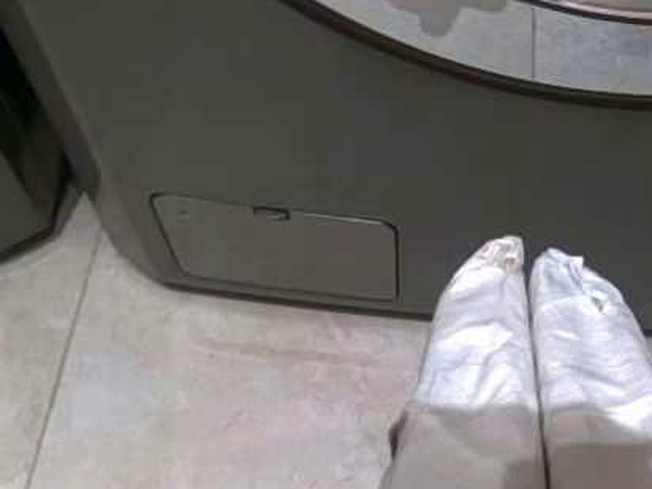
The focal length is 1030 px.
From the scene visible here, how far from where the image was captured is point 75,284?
828mm

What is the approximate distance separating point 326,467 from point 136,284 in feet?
0.70

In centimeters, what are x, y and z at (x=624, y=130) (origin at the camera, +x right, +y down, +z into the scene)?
(16.0, -6.1, 55.3)

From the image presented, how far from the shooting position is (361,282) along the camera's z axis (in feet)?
2.44

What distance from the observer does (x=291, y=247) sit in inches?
28.05

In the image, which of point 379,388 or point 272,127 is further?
point 379,388

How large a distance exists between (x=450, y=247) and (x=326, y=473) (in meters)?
0.19

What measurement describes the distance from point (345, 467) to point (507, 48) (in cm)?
35.6

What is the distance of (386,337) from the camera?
2.577 ft

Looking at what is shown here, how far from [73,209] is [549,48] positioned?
1.587 feet

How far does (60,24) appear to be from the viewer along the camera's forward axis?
556mm

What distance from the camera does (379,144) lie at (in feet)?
1.95

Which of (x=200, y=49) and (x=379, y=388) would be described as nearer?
(x=200, y=49)

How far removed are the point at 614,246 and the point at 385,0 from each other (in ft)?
0.85

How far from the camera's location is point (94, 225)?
853 mm

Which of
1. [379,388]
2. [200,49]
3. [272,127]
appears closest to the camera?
[200,49]

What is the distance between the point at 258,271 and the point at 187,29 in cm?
25.2

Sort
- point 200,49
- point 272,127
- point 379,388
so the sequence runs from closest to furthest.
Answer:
point 200,49, point 272,127, point 379,388

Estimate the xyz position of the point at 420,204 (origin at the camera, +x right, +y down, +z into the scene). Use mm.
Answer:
(59, -24, 644)

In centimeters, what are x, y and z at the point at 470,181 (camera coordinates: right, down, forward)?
(8.5, -3.7, 61.2)

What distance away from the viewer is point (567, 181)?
59.8 centimetres

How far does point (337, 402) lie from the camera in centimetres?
76.3
